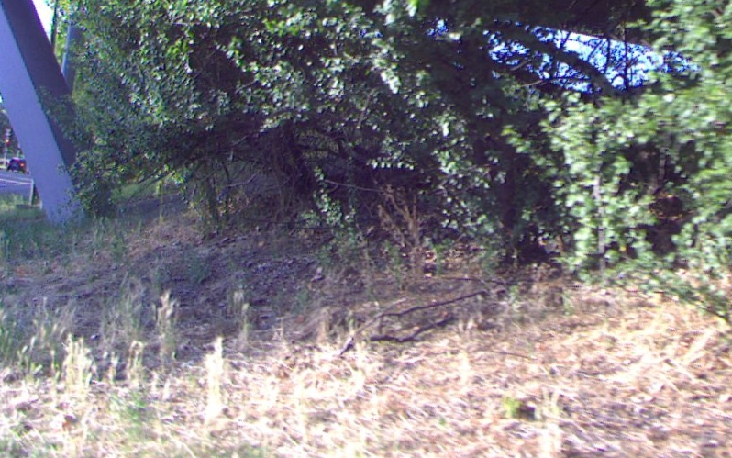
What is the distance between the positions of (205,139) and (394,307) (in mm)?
3759

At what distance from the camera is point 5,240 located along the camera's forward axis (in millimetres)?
9817

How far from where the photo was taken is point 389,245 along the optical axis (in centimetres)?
721

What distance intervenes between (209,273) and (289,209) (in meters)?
1.49

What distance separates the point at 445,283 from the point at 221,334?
165 cm

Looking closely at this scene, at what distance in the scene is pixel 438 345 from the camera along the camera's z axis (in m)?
5.53

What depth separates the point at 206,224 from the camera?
968cm

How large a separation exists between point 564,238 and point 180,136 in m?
3.88

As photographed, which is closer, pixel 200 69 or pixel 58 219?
pixel 200 69

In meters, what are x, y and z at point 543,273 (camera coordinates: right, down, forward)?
(1.29, 0.31, 6.53)

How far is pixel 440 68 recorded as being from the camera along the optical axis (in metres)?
5.81

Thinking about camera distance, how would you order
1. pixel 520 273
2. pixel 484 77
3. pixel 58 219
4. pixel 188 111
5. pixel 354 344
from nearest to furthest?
pixel 354 344 < pixel 484 77 < pixel 520 273 < pixel 188 111 < pixel 58 219

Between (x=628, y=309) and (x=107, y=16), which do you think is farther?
(x=107, y=16)

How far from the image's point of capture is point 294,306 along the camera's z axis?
260 inches

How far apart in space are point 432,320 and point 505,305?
1.94ft

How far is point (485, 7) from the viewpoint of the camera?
5.26 m

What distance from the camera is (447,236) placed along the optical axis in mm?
7402

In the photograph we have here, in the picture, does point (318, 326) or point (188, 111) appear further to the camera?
point (188, 111)

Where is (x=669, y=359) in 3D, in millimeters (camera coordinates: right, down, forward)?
(1685, 696, 4952)

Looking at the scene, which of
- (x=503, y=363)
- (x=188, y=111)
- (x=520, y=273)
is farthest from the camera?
(x=188, y=111)

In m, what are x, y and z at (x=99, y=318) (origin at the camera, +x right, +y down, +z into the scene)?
(-1.98, 0.64, 6.88)

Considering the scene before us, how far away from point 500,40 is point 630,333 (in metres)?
1.95

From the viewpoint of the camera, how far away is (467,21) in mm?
5366
